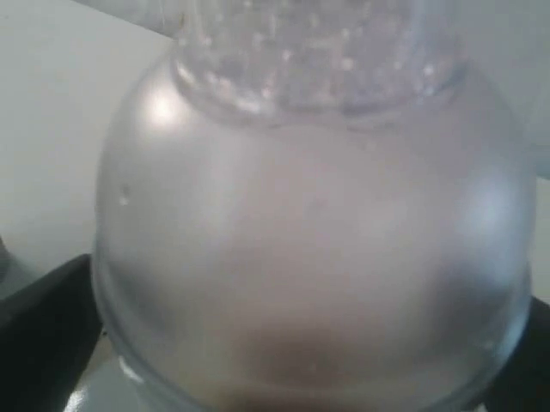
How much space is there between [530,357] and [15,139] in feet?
1.361

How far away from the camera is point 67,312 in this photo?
3.91 inches

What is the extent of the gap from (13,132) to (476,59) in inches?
16.82

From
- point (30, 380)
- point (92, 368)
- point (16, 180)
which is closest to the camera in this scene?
point (30, 380)

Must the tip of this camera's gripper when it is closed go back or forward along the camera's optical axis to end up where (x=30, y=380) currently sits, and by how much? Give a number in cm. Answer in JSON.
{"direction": "back", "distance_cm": 3.4}

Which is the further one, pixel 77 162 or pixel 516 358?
pixel 77 162

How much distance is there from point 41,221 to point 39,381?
0.240m

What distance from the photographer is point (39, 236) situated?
28.9 cm

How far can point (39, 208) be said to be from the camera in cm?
31.1

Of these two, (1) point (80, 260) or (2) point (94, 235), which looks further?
(2) point (94, 235)

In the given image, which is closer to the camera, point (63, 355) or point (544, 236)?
point (63, 355)

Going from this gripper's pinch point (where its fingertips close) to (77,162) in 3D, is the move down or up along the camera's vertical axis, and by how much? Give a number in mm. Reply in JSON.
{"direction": "up", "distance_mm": 54}

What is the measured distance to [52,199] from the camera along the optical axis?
12.54 inches

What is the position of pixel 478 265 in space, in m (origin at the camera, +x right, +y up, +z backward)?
(0.134, -0.052, -0.281)

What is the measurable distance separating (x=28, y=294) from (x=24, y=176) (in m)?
0.290

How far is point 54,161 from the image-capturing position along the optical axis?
0.356 meters

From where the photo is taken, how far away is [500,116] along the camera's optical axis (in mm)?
389

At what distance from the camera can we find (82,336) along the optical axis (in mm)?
107

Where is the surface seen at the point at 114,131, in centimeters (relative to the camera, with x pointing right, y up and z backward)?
(-14.6, 5.1, -38.9)

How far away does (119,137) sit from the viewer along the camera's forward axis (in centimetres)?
38.2

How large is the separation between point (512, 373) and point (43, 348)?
101 mm

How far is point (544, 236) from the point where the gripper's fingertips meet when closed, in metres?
0.248

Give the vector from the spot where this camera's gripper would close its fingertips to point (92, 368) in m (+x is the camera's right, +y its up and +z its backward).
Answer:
(-0.093, -0.058, -0.096)

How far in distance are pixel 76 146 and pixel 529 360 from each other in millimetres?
371

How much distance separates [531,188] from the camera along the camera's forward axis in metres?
0.331

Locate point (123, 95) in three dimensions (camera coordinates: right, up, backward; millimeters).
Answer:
(-158, 96, -445)

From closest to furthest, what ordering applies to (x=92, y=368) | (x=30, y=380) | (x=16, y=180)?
(x=30, y=380) < (x=92, y=368) < (x=16, y=180)
